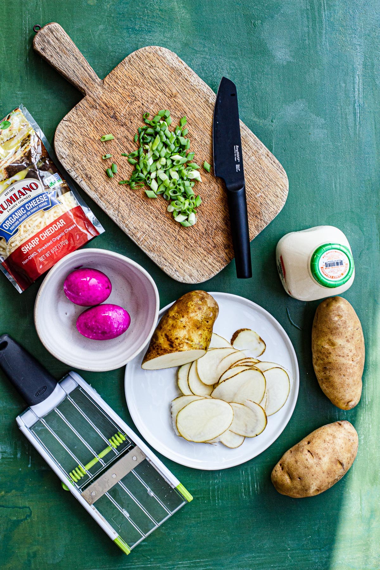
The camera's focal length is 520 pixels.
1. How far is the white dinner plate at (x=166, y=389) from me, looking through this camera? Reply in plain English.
The white dinner plate at (x=166, y=389) is at a depth of 63.8 cm.
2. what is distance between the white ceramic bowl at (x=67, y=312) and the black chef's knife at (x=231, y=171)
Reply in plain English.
In the real scene, the white ceramic bowl at (x=67, y=312) and the black chef's knife at (x=231, y=171) are separated by 25.4 cm, point to point.
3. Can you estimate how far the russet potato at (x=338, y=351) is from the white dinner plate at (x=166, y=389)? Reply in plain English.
The distance from the white dinner plate at (x=166, y=389) to the russet potato at (x=338, y=351) is 21.5 cm.
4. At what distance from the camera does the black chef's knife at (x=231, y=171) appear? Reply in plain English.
The camera is separated from the black chef's knife at (x=231, y=171) by 61.5 cm.
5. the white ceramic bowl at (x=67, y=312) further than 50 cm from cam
yep
